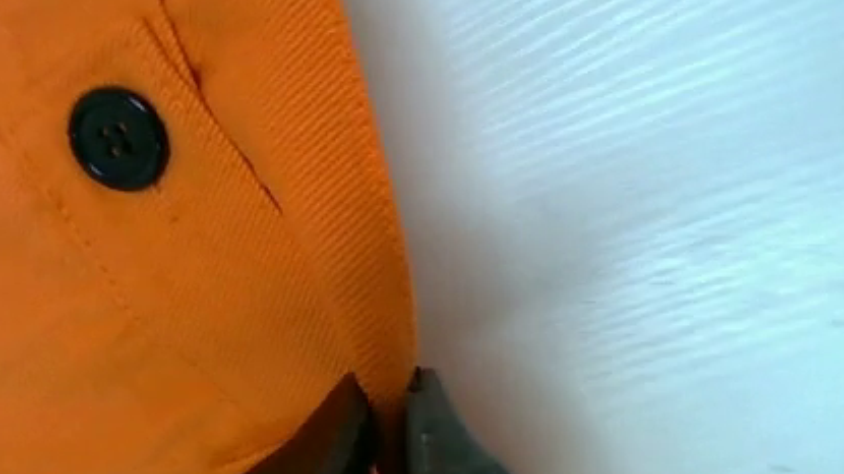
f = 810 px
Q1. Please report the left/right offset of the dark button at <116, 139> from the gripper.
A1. 5.6 cm left

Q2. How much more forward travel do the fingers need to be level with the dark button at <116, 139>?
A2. approx. 4.5 cm

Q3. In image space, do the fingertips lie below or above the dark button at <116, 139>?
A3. below

